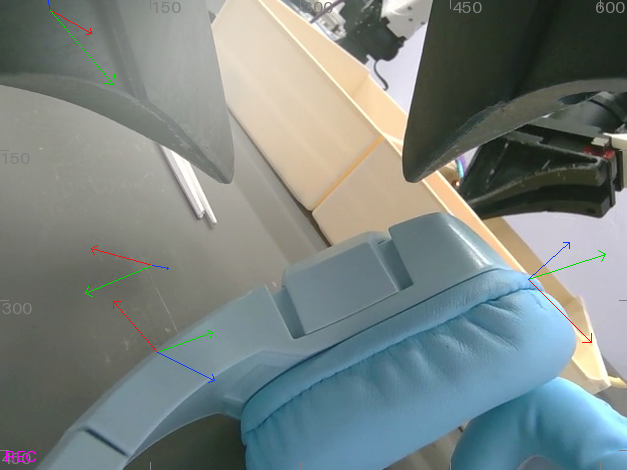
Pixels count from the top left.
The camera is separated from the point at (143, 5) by 7 centimeters.
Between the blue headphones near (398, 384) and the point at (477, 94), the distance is 6 centimeters.
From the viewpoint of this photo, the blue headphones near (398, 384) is 7 centimeters away.
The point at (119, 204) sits 16 centimeters from the camera.
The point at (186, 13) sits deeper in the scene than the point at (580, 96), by 2 centimeters.
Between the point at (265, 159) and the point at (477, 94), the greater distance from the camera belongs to the point at (265, 159).
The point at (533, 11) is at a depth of 6 centimeters.
